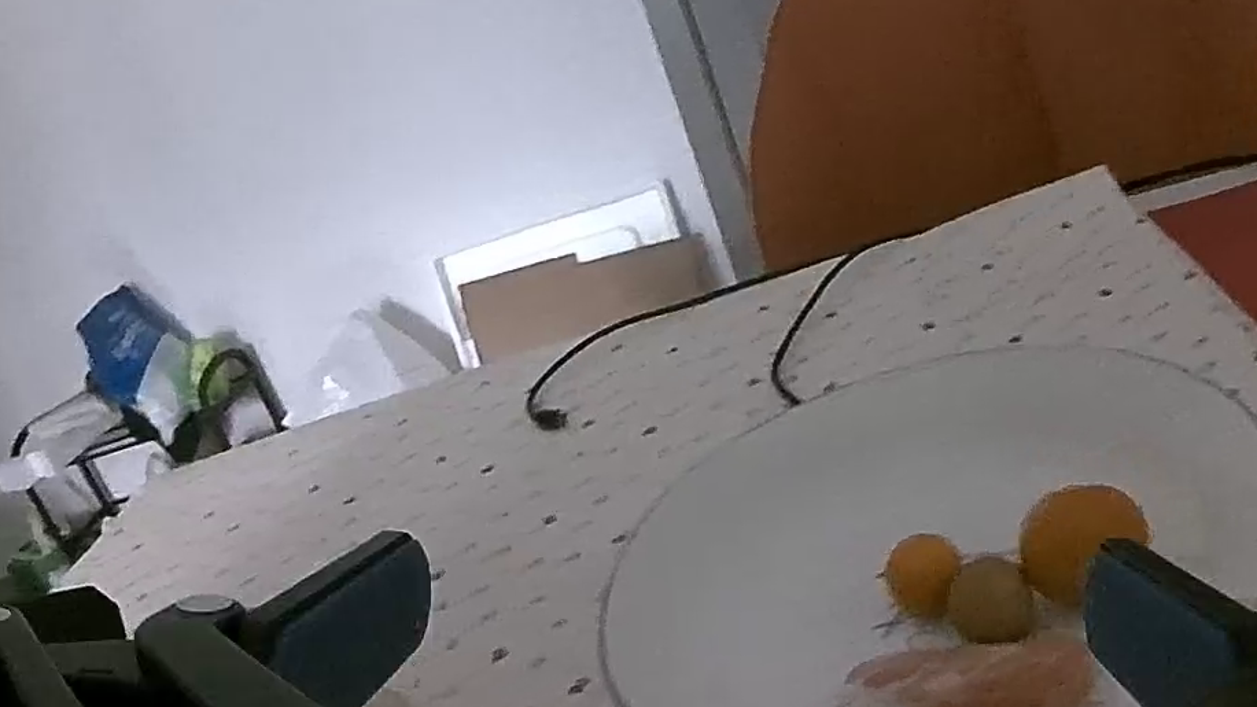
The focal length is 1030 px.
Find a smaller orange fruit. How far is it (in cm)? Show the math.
Position in the image: (922, 575)
Opposite edges: (906, 615), (933, 534)
Span in the image = √((933 − 906)² + (615 − 534)²) = 85 px
True span ≈ 2.6 cm
Depth = focal length × true span / span in the image = 1030 × 2.6 / 85 = 31.5 cm
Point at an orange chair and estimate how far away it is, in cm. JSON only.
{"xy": [1012, 51], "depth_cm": 76.7}
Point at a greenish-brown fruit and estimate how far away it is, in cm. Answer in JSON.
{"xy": [991, 600], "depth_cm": 27.1}
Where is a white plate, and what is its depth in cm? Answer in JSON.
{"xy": [998, 408], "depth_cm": 35.6}
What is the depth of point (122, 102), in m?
1.737
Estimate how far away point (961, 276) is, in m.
0.522
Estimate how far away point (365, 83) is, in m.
1.729
